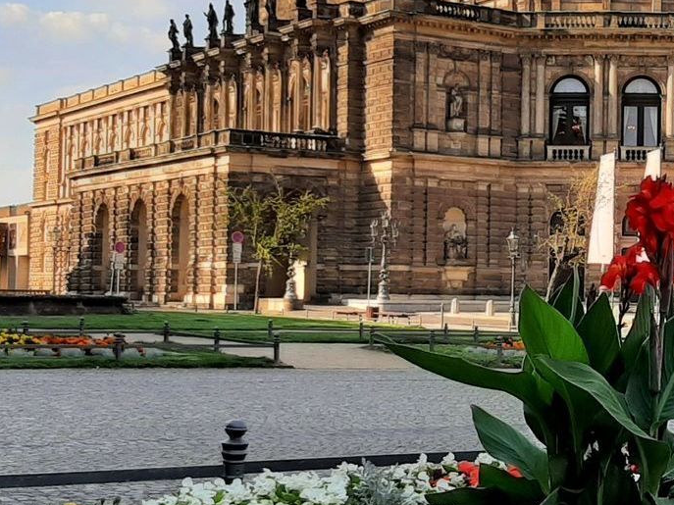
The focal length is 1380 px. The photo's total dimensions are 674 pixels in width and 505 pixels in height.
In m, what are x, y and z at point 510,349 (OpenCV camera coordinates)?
(3.81, 2.13, 30.16)

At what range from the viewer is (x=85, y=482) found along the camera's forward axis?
8732mm

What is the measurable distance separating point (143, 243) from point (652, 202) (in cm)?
6796

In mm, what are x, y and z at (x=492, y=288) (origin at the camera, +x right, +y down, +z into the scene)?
(7053, 1642, 62674)

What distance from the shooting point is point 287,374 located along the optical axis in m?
23.7

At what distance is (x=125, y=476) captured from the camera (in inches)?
338

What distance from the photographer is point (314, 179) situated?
207 ft

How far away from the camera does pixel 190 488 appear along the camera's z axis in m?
7.06

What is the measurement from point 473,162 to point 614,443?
57.3 metres

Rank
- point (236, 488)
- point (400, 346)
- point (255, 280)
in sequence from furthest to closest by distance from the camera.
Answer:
1. point (255, 280)
2. point (236, 488)
3. point (400, 346)

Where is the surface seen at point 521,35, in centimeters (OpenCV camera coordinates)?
(844, -993, 6307)

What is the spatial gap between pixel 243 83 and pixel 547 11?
750 inches

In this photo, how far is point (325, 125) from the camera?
6597 centimetres

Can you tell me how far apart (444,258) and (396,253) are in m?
2.42

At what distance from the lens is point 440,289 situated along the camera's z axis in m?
62.0

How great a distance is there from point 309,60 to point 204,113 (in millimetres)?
14096

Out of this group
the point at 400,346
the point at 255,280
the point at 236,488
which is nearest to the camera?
the point at 400,346

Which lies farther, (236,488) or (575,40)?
(575,40)

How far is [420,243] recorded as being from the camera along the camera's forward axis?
203ft

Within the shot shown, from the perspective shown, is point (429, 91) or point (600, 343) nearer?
point (600, 343)

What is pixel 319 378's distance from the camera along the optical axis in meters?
22.9

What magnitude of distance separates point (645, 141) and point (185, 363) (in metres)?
43.2

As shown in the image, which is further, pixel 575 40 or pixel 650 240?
pixel 575 40
